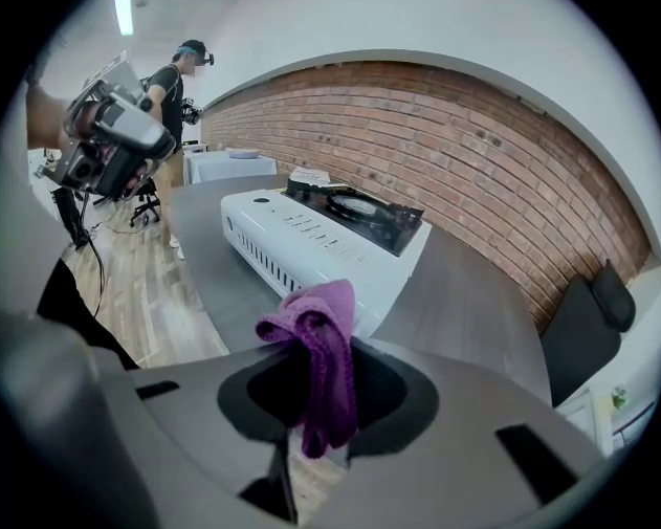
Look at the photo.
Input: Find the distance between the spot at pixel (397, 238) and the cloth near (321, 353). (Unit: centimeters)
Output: 17.5
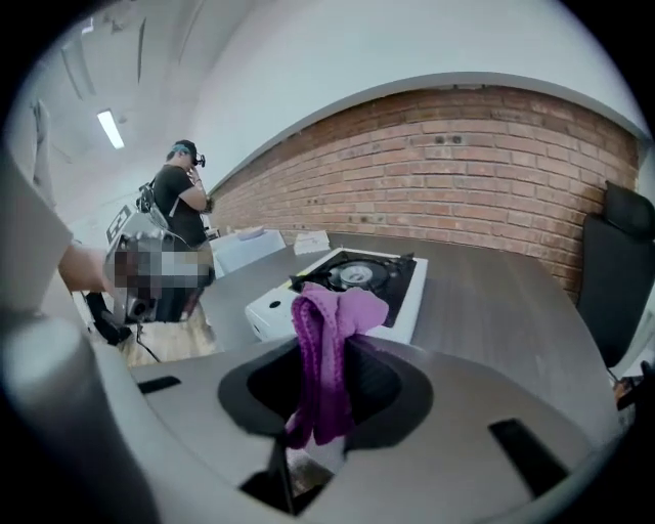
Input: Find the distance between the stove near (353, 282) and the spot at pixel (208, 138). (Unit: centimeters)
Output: 272.5
